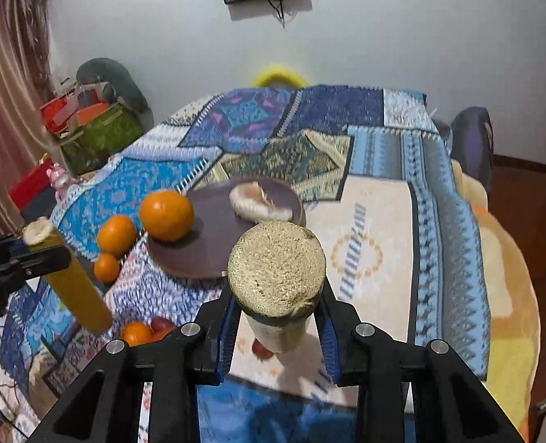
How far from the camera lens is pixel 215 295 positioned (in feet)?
0.777

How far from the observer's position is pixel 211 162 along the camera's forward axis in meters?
0.442

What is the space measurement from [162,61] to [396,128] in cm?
142.7

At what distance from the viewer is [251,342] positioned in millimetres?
201

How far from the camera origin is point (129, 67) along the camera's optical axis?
1219 millimetres

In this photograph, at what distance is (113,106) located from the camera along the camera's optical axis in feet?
4.115

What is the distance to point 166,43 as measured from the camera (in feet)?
3.603

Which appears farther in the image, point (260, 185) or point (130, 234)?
point (260, 185)

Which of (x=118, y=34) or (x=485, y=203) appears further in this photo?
(x=118, y=34)

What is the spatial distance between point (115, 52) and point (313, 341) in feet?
6.151

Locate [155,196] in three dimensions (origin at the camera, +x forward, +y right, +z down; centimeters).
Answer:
(27.1, -13.7, -2.9)

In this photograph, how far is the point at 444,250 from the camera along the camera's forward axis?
0.220 meters

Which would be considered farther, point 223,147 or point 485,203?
point 223,147

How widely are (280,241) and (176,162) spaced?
444 mm

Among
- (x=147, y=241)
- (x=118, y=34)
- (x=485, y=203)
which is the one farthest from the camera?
(x=118, y=34)

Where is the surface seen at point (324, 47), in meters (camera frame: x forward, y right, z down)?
(1.009, 0.252, -0.857)

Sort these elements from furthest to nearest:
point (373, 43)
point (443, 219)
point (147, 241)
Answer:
point (373, 43) > point (147, 241) > point (443, 219)

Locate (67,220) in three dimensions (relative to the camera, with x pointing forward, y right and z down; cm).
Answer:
(35.3, -37.9, -0.2)

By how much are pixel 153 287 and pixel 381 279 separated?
24.3 cm

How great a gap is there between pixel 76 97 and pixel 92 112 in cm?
21.1

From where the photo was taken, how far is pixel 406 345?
2.62 inches

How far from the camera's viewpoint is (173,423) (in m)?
0.041

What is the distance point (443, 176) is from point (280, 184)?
25.5cm
